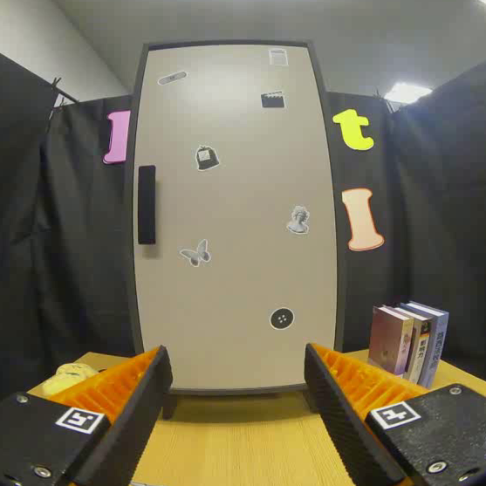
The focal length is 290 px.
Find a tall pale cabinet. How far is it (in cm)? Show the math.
Pixel: (237, 218)
Edge pixels: (131, 221), (335, 213)
Span in the image = sqrt((335 - 131)^2 + (221 - 213)^2) = 204 px
True span: about 33.8 cm
Distance from the camera = focal length * true span / span in the image = 290 * 33.8 / 204 = 48.0 cm
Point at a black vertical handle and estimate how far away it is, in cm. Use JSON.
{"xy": [147, 204], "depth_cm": 44.7}
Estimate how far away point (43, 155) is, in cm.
117.4
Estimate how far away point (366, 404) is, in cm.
8.4
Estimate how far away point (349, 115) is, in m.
1.349
